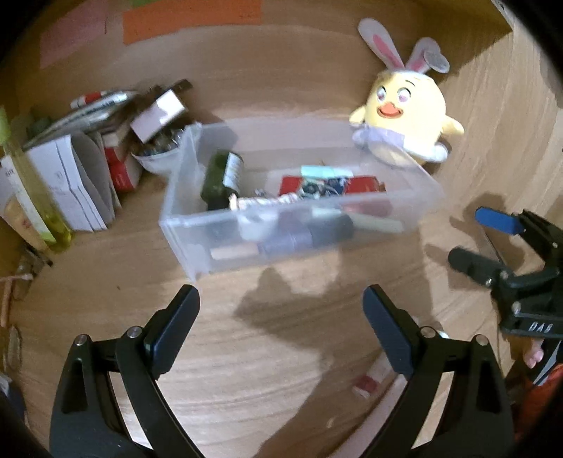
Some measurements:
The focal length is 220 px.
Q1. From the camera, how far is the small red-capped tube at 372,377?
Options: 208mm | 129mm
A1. 129mm

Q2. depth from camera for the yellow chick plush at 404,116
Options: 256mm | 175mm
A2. 256mm

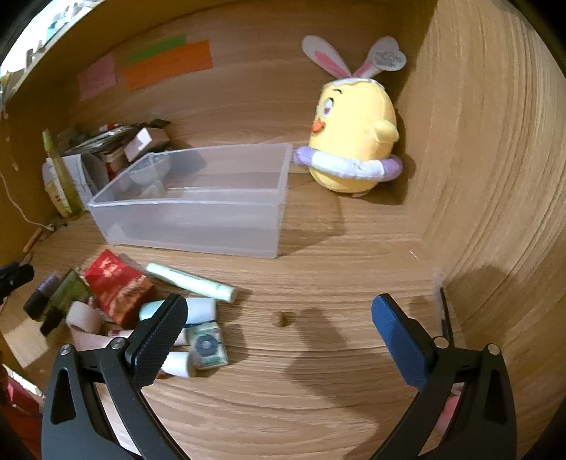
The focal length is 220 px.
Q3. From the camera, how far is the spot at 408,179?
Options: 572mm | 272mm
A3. 272mm

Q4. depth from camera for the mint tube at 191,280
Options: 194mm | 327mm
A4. 194mm

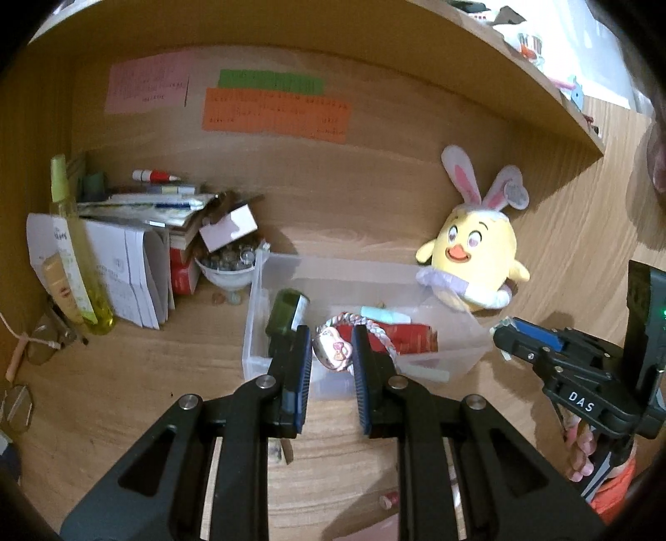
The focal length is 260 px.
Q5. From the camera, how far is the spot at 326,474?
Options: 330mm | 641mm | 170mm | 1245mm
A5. 170mm

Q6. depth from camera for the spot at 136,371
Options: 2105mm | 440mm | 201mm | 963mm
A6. 201mm

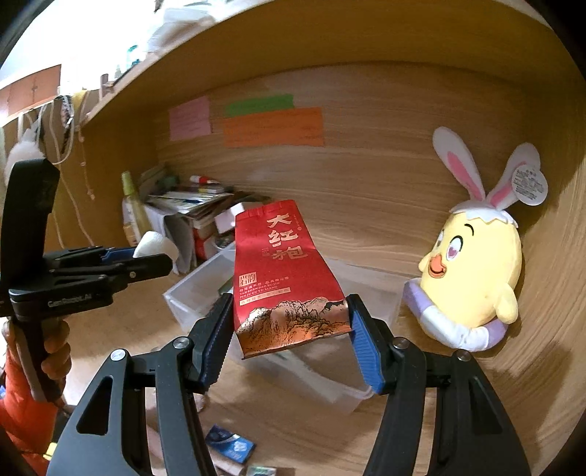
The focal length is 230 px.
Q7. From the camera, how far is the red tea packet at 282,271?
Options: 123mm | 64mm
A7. 123mm

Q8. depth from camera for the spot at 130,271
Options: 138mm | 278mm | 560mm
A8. 138mm

